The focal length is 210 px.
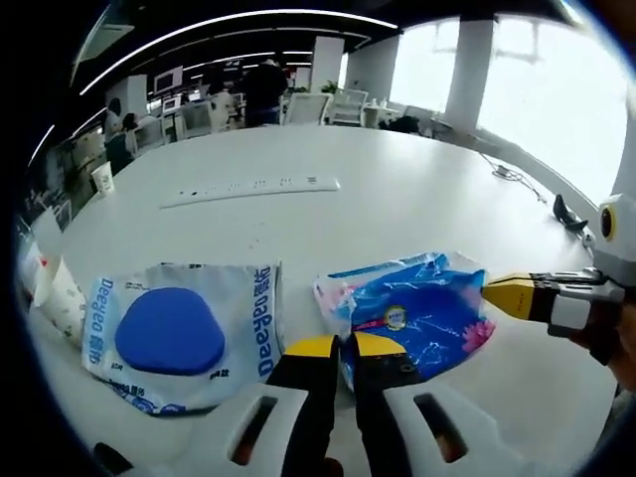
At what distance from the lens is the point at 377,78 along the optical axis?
10.549 ft

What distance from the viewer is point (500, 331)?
0.15 meters

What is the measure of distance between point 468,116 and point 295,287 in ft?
9.03

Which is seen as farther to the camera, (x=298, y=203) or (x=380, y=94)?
(x=380, y=94)

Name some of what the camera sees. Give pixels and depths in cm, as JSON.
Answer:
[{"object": "blue tissue pack", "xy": [412, 310], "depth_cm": 14.2}]

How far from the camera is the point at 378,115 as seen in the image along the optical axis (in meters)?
2.52

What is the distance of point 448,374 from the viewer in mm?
117

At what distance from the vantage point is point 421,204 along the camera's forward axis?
1.022ft

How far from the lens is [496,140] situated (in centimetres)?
147.1

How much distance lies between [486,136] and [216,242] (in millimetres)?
2490

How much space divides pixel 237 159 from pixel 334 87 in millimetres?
3083

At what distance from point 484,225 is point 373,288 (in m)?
0.28

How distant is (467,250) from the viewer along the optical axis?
0.767 feet

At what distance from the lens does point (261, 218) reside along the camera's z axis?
0.24 meters

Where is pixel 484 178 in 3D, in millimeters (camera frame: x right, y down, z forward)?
(462, -208, 518)

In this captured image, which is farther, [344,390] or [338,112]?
[338,112]

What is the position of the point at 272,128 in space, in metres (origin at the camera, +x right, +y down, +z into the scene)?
(-0.242, -0.437, 0.681)

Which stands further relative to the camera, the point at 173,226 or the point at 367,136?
the point at 367,136
